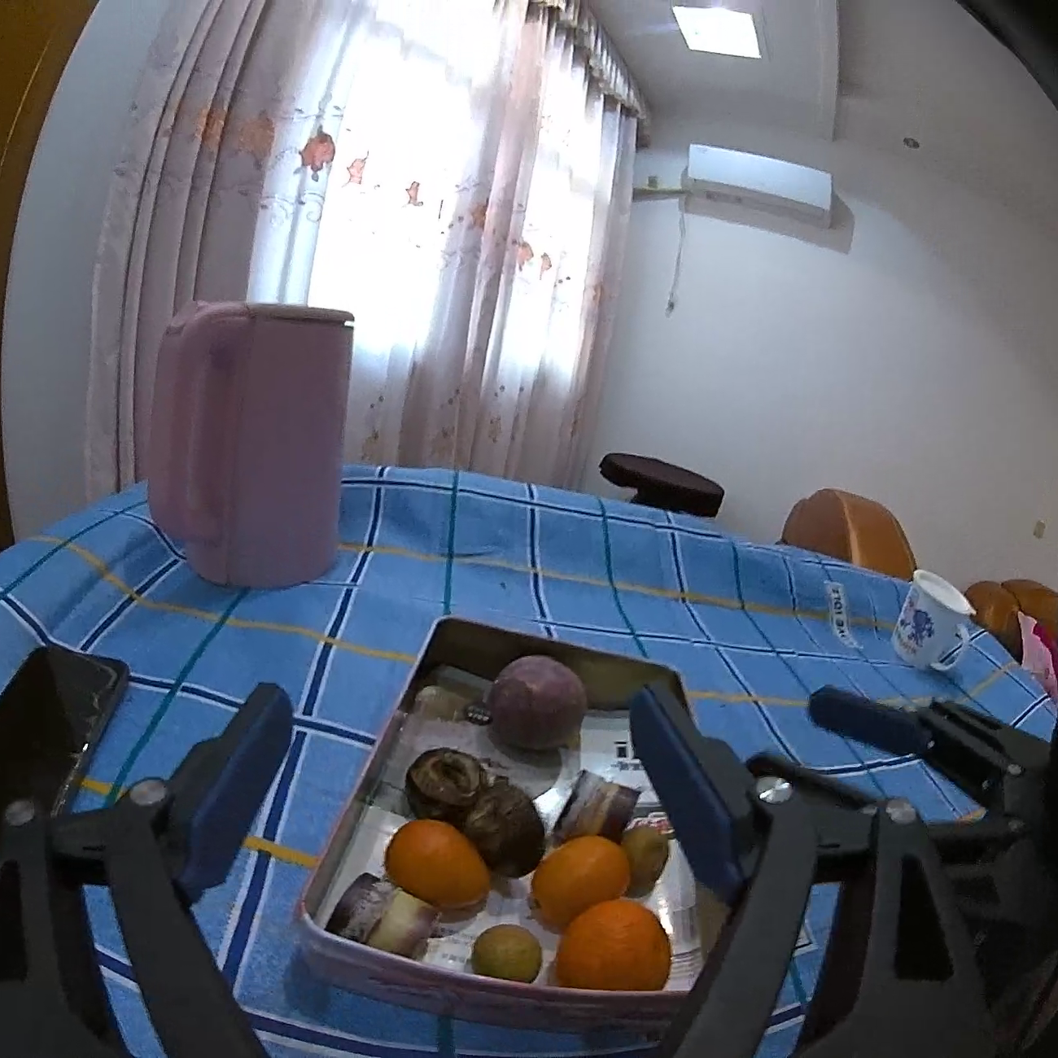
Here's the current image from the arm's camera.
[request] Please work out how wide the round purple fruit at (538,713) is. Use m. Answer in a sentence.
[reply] From the image, the width of the round purple fruit at (538,713) is estimated at 0.051 meters.
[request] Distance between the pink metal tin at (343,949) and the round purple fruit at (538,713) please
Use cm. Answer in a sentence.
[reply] A straight line from the pink metal tin at (343,949) to the round purple fruit at (538,713) would be 14.9 centimeters long.
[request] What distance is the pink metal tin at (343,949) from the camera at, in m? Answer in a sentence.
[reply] Relative to the camera, the pink metal tin at (343,949) sits at a depth of 0.106 meters.
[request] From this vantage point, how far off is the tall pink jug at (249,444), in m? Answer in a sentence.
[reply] Looking through the camera, the tall pink jug at (249,444) is about 0.322 meters away.
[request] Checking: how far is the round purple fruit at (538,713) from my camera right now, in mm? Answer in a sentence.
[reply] The round purple fruit at (538,713) has a depth from the camera of 232 millimeters.
